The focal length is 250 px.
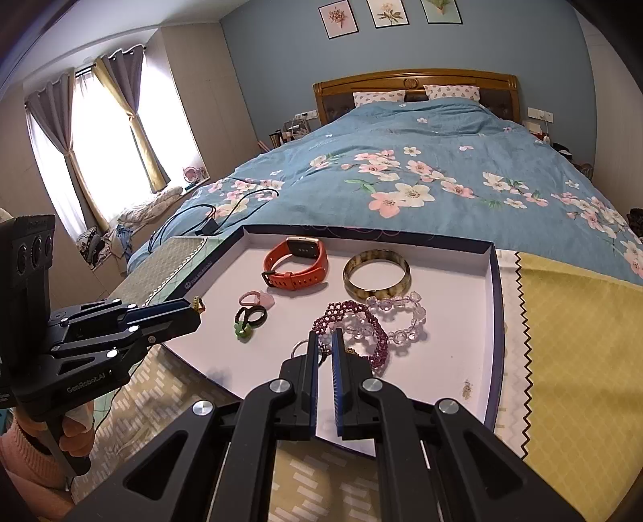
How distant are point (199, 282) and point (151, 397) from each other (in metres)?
0.146

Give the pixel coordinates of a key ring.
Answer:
(299, 348)

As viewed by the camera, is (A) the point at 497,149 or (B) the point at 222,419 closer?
(B) the point at 222,419

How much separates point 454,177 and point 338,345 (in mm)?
659

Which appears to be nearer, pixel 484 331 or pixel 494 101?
pixel 484 331

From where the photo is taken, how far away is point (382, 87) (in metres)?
1.544

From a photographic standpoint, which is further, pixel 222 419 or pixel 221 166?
pixel 221 166

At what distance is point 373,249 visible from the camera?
0.800ft

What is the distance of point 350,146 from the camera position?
76.8 centimetres

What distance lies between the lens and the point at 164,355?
213mm

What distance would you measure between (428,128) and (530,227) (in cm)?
103.7

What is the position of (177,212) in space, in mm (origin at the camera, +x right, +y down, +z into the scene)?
(-646, -294, 937)

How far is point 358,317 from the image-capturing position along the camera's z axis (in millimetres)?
185

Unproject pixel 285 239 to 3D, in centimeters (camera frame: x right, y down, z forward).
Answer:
(-4.6, -4.7, 29.6)

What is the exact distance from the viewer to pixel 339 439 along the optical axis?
129 mm

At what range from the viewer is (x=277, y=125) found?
7.675 feet

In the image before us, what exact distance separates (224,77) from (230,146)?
876 mm

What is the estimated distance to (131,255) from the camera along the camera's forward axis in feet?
5.225
